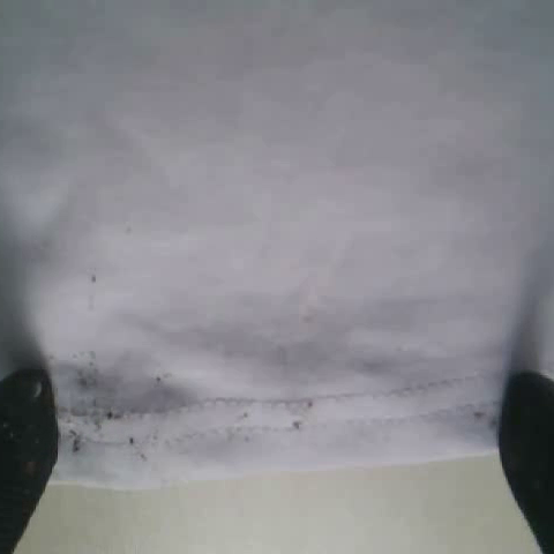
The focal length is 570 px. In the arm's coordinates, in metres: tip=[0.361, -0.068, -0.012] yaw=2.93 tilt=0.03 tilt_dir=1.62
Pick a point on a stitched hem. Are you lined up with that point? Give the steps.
Stitched hem: at (292, 421)
Where the gripper would land: (276, 402)
Gap right in the picture ≈ 0.004 m
Gap up in the picture ≈ -0.004 m
Picture right, in the arm's axes = (cos(yaw), sin(yaw)) = (cos(2.93), sin(2.93)) = (-0.978, 0.210)
Picture up, in the arm's axes = (-sin(yaw), cos(yaw)) = (-0.210, -0.978)
Move = gap right × picture right + gap up × picture up = 0.004 × (-0.978, 0.210) + (-0.004) × (-0.210, -0.978) = (-0.003, 0.005) m
Goal = tip + move = (0.361, -0.068) + (-0.003, 0.005) = (0.358, -0.063) m
Length of the move = √((-0.003)² + 0.005²) = 0.006 m
Lined up (within 0.02 m)? 0.006 < 0.02, so yes
